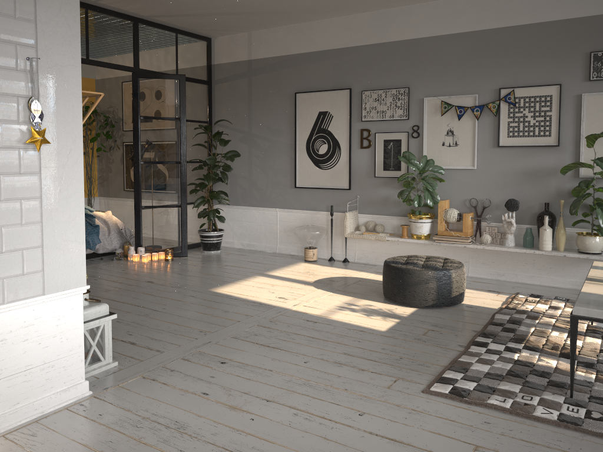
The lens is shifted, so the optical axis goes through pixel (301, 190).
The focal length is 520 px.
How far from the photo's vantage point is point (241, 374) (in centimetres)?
307

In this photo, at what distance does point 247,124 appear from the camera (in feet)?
23.7

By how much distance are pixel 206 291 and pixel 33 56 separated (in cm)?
301

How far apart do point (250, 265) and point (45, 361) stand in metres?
3.63

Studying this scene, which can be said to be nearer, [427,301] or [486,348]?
[486,348]

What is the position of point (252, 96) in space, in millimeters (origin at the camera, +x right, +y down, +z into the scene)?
(-667, -1286, 7156)

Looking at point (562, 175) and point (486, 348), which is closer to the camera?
point (486, 348)

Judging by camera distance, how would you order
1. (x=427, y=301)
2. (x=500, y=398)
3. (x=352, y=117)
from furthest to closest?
(x=352, y=117)
(x=427, y=301)
(x=500, y=398)

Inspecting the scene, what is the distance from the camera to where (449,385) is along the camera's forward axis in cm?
286

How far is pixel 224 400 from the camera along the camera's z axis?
274cm

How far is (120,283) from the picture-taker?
527 cm

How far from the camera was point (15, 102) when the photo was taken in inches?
94.8

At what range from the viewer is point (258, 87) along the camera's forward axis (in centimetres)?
709

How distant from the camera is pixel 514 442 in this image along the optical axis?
7.68 feet

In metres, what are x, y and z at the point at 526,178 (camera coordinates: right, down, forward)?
(2.29, -0.12, 5.31)

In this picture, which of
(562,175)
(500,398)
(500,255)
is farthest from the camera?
(500,255)

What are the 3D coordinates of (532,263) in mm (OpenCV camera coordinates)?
(2358, 751, 5315)

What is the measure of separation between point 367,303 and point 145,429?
2.49 m

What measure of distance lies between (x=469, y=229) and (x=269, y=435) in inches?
143

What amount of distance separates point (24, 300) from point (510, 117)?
467 centimetres

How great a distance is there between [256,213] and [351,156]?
1664 millimetres

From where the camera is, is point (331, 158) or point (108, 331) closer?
point (108, 331)

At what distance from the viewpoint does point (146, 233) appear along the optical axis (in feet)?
21.5
